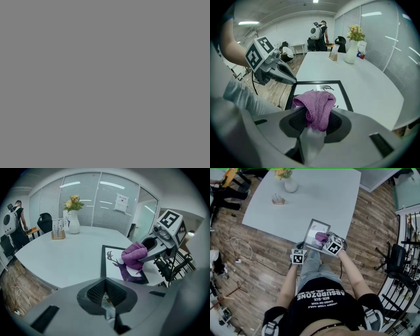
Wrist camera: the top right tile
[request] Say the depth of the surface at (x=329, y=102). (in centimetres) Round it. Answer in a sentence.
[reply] Along the camera's viewing axis, the surface at (x=329, y=102) is 8 centimetres out.
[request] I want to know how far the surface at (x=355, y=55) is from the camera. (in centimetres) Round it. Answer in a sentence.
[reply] The camera is separated from the surface at (x=355, y=55) by 32 centimetres.
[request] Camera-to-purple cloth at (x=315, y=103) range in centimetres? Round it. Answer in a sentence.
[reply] The range from the camera to the purple cloth at (x=315, y=103) is 8 centimetres.
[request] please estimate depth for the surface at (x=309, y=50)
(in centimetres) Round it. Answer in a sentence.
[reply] From where the picture was taken, the surface at (x=309, y=50) is about 313 centimetres away.
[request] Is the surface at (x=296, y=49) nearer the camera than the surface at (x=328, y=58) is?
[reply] no
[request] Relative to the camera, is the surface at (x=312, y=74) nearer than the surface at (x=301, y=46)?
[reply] yes
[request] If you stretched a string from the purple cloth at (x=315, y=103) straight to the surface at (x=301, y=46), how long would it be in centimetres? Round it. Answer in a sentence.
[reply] The distance separating the purple cloth at (x=315, y=103) and the surface at (x=301, y=46) is roughly 396 centimetres.
